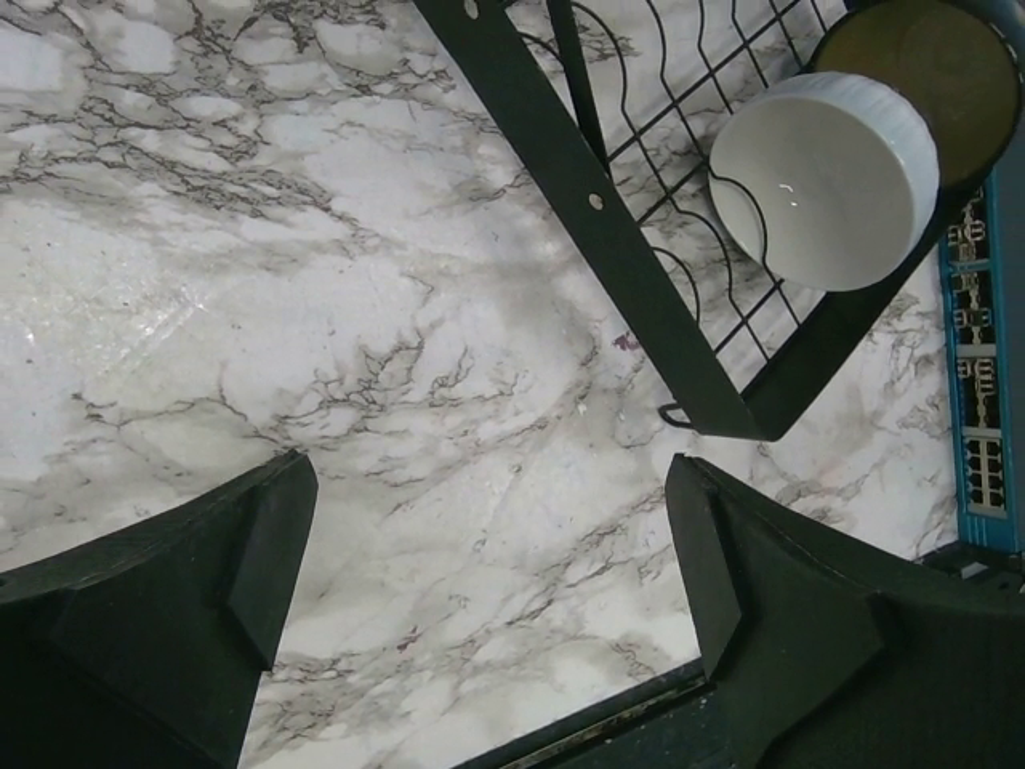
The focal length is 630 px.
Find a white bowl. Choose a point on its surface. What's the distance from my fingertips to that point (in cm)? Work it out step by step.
Where the fingertips would meet: pixel (489, 472), depth: about 14.9 cm
White bowl: pixel (830, 151), depth: about 30.4 cm
Ahead = object depth - fingertip depth = 30.4 - 14.9 = 15.5 cm
Right of the fingertips: about 16.0 cm
Down from the fingertips: about -13.7 cm
Total distance = sqrt(ahead^2 + right^2 + down^2) = sqrt(15.5^2 + 16.0^2 + (-13.7)^2) = 26.2 cm
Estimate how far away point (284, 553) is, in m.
0.133
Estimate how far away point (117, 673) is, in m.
0.078
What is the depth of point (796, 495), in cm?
44.1
